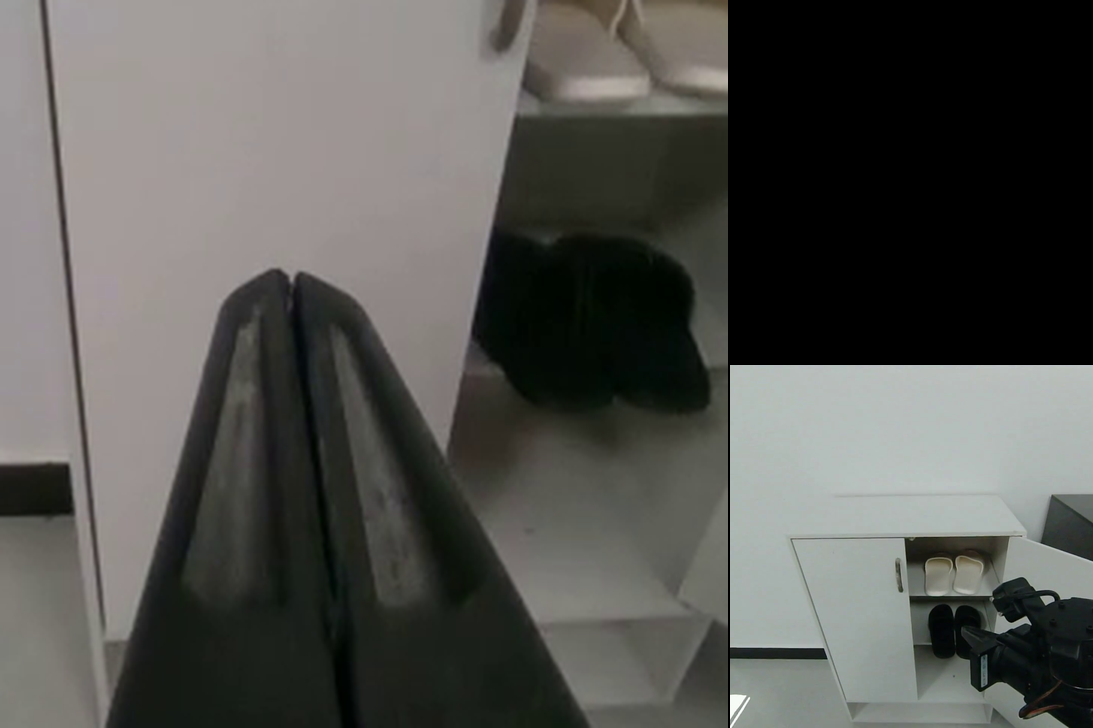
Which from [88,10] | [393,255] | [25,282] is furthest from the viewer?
[25,282]

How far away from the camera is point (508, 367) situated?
0.738 m

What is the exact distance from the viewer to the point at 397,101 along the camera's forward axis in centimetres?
54.9

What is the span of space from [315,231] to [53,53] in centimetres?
18.5

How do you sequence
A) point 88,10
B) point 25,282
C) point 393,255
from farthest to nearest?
point 25,282 > point 393,255 > point 88,10

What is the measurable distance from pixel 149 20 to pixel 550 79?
9.75 inches

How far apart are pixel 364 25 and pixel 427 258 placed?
6.09 inches

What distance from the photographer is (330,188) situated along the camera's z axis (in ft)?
1.889

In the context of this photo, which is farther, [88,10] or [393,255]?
[393,255]

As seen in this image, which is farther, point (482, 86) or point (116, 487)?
point (116, 487)

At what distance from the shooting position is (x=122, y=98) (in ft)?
1.685

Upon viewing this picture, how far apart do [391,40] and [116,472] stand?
14.00 inches

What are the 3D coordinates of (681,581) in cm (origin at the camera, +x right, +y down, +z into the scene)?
(26.0, 18.2, 87.4)

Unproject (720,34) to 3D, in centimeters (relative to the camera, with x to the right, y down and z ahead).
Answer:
(22.3, -21.0, 66.0)

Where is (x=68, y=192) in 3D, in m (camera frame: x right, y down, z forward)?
(-0.168, -0.098, 0.538)

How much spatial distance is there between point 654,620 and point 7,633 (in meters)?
0.588

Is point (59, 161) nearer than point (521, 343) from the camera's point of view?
Yes

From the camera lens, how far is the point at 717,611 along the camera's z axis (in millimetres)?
862

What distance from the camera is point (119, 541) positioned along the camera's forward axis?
725 millimetres

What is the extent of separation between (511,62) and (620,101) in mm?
95

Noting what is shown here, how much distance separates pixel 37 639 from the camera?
916 mm

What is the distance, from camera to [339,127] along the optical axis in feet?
1.812

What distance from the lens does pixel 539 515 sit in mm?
948
